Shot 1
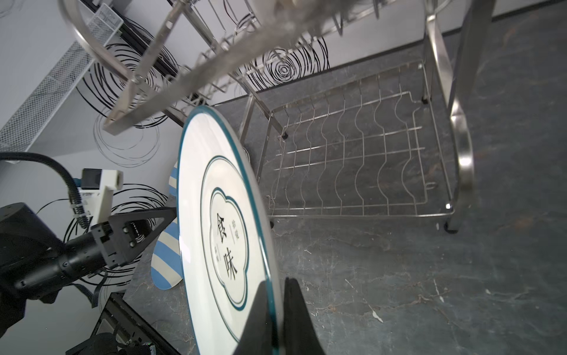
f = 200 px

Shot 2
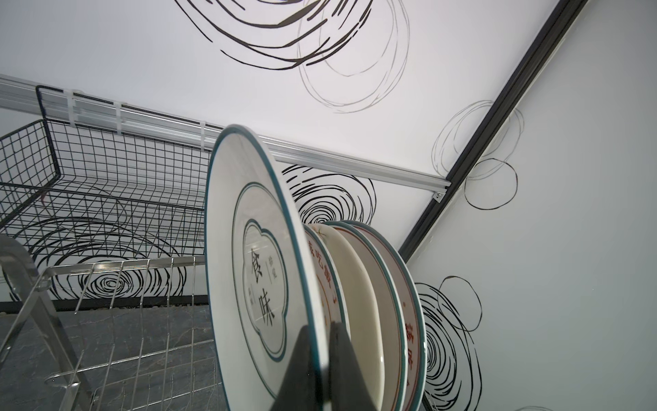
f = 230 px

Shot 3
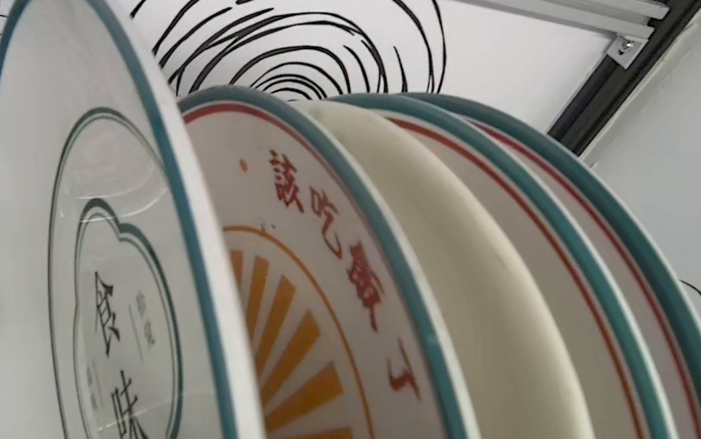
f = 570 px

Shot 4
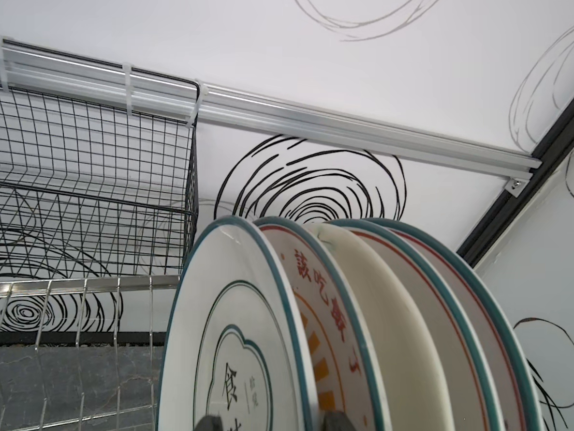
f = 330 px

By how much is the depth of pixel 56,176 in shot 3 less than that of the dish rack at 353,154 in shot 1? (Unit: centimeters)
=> 26 cm
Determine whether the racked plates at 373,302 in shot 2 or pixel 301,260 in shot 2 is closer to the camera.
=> pixel 301,260 in shot 2
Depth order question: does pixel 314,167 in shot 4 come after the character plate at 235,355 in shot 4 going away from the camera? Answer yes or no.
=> yes
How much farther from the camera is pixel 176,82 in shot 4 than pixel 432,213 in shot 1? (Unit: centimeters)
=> 5 cm
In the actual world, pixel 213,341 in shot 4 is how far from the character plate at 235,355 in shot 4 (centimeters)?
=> 2 cm
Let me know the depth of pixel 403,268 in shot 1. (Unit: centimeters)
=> 29 cm
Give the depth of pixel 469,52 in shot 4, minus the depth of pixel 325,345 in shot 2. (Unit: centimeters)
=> 36 cm
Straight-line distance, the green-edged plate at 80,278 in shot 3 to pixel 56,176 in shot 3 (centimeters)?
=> 3 cm
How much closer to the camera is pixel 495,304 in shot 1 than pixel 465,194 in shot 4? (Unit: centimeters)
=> 34 cm
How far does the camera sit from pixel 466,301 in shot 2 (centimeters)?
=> 56 cm
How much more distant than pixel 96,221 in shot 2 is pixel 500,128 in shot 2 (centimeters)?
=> 8 cm
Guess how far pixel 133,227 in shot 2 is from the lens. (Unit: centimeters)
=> 48 cm
